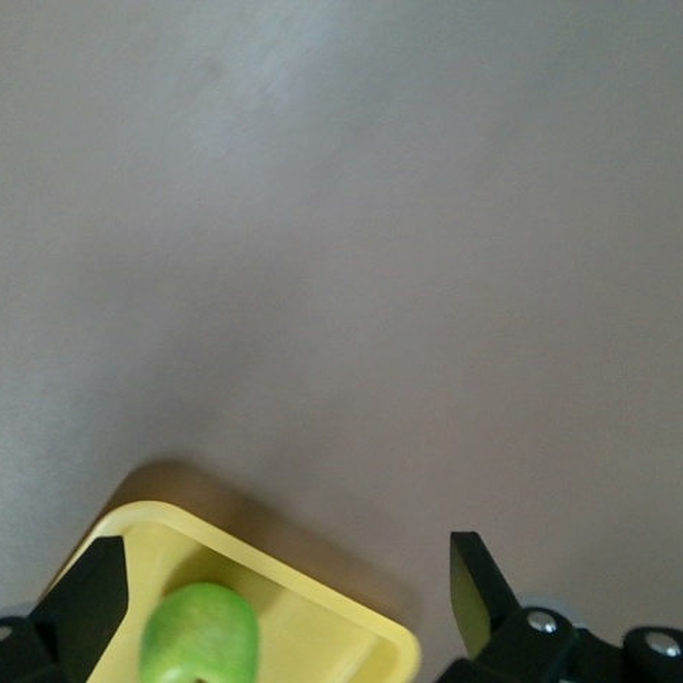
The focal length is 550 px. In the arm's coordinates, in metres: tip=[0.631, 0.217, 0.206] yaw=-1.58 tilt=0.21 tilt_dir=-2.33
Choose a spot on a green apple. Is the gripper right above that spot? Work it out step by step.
Green apple: pixel (199, 639)
Going straight down, the gripper lands at: (255, 354)
Gap right in the image ≈ -0.044 m
Gap up in the image ≈ -0.164 m
Image right, in the arm's axes = (cos(yaw), sin(yaw)) = (cos(-1.58), sin(-1.58)) = (-0.009, -1.000)
Image up, in the arm's axes = (-sin(yaw), cos(yaw)) = (1.000, -0.009)
Move = gap right × image right + gap up × image up = -0.044 × (-0.009, -1.000) + (-0.164) × (1.000, -0.009) = (-0.164, 0.045) m
New position = tip + move = (0.631, 0.217) + (-0.164, 0.045) = (0.467, 0.262) m
Length of the move = √((-0.164)² + 0.045²) = 0.170 m
Lined up (within 0.02 m)? 0.170 ≥ 0.02, so no
